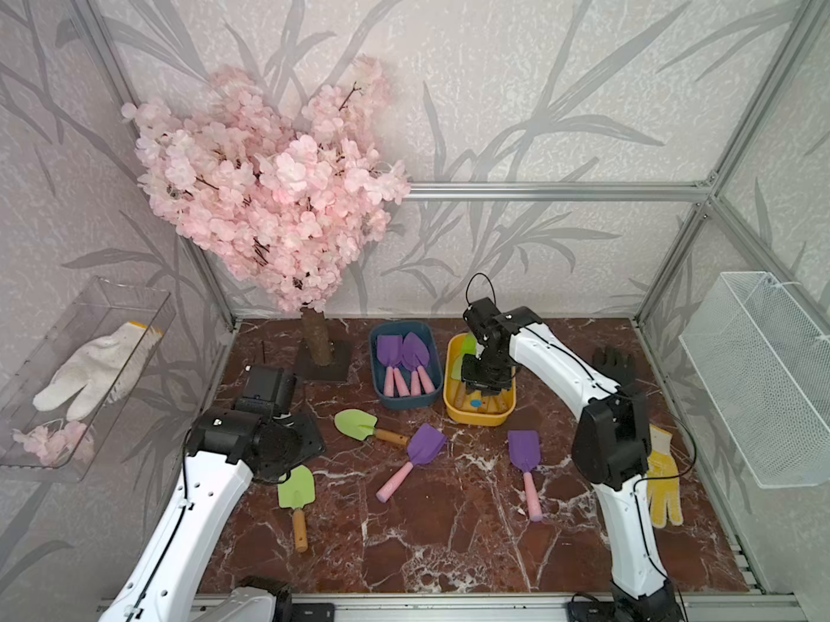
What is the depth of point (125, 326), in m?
0.765
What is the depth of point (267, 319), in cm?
123.7
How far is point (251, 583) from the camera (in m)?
0.660
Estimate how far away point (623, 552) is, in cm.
63.7
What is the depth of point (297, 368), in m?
1.128
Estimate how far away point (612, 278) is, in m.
1.183
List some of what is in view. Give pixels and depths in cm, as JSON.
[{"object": "purple pointed shovel pink handle", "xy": [415, 352], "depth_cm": 113.5}, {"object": "purple pointed shovel", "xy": [412, 348], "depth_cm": 113.5}, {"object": "purple square shovel", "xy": [403, 390], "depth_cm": 104.1}, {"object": "purple shovel pink handle", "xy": [388, 348], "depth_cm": 113.2}, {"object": "purple square shovel pink handle", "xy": [426, 446], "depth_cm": 97.1}, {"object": "dark teal storage box", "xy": [427, 331], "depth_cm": 111.6}]
